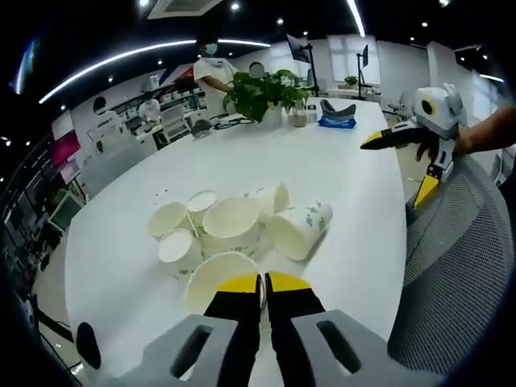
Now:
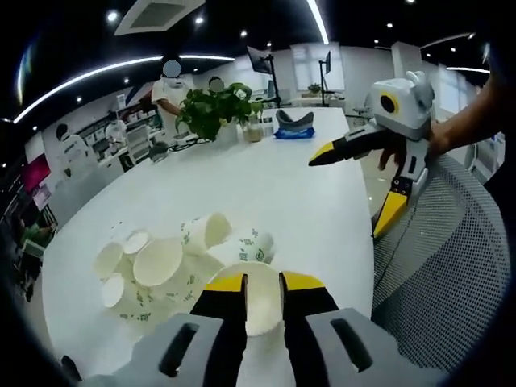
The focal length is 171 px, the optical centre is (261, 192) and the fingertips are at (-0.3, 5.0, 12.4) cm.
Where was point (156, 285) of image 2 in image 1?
[229, 237]
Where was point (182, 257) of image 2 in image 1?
[258, 214]
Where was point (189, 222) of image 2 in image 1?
[252, 192]
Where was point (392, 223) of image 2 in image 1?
[426, 201]
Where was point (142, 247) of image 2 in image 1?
[211, 205]
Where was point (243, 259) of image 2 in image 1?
[309, 223]
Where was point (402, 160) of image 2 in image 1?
[435, 153]
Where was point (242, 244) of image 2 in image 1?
[308, 211]
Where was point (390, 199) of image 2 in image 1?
[426, 181]
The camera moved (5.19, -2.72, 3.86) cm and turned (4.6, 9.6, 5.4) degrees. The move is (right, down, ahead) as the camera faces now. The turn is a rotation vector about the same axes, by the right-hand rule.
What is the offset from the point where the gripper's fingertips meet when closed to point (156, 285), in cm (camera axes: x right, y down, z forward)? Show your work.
Same point in image 1: (229, 237)
Lens distortion: too large to triangulate
Estimated depth ≈ 13.2 cm
Right of the camera ≈ -10.9 cm
Down from the camera ≈ 9.7 cm
From the fingertips = (right, down, depth) − fingertips = (-10.9, 9.7, 13.2) − (-0.3, 5.0, 12.4) = (-10.6, 4.7, 0.8) cm
Between the fingers? no
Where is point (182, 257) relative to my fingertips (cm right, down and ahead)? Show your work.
Same point in image 1: (258, 214)
Lens distortion: too large to triangulate
Estimated depth ≈ 16.2 cm
Right of the camera ≈ -8.7 cm
Down from the camera ≈ 7.1 cm
From the fingertips = (right, down, depth) − fingertips = (-8.7, 7.1, 16.2) − (-0.3, 5.0, 12.4) = (-8.4, 2.1, 3.8) cm
Between the fingers? no
